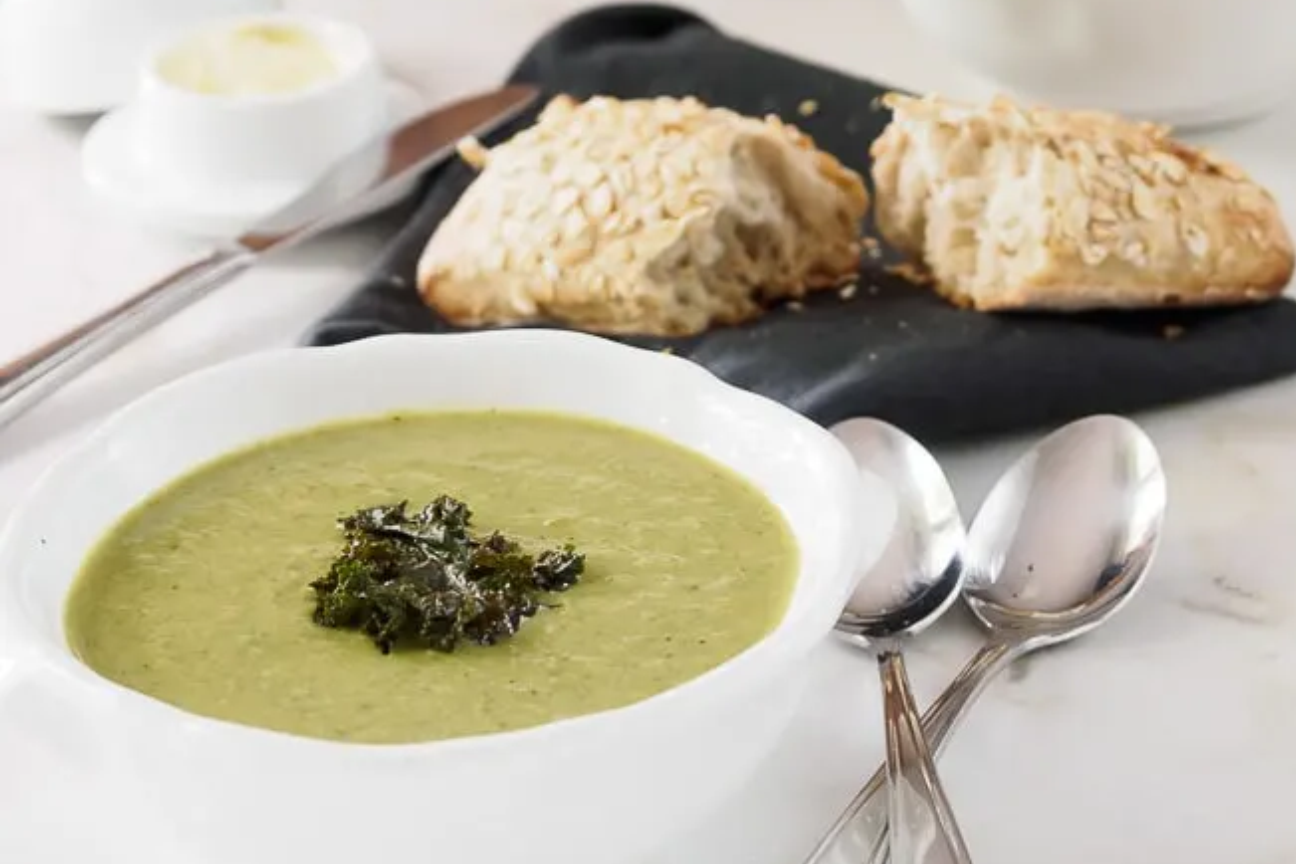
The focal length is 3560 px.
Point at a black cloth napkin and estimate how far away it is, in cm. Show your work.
Position in the image: (882, 307)
Edges: (452, 164), (1273, 379)
Apparent span = √((1273 − 452)² + (379 − 164)²) = 849 px
True span ≈ 16.8 cm
Distance = focal length × true span / apparent span = 3560 × 16.8 / 849 = 70.4 cm
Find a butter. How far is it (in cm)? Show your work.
Position in the image: (247, 60)
Edges: (156, 64), (333, 58)
Apparent span = √((333 − 156)² + (64 − 58)²) = 177 px
True span ≈ 4.0 cm
Distance = focal length × true span / apparent span = 3560 × 4.0 / 177 = 80.5 cm
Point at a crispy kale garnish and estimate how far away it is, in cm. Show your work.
Position in the image: (434, 578)
Edges: (315, 580), (576, 580)
Apparent span = 576 − 315 = 261 px
True span ≈ 4.2 cm
Distance = focal length × true span / apparent span = 3560 × 4.2 / 261 = 57.3 cm
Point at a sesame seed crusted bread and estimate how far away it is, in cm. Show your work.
Position in the image: (642, 219)
Edges: (431, 239), (868, 200)
Apparent span = √((868 − 431)² + (239 − 200)²) = 439 px
True span ≈ 9.0 cm
Distance = focal length × true span / apparent span = 3560 × 9.0 / 439 = 73.0 cm
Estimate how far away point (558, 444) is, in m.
0.61
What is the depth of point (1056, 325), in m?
0.70
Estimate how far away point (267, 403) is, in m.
0.62
